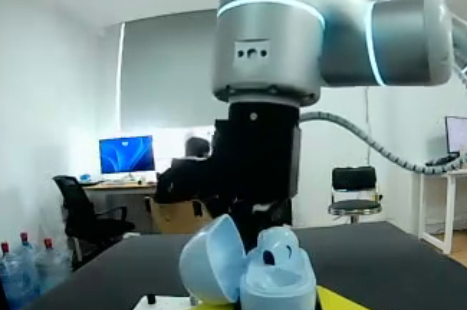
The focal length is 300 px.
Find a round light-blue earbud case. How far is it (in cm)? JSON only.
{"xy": [272, 280], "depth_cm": 10.6}
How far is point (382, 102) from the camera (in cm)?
270.5
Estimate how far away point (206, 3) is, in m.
2.57
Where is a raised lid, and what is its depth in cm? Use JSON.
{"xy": [213, 260], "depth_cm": 10.9}
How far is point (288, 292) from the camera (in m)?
0.10
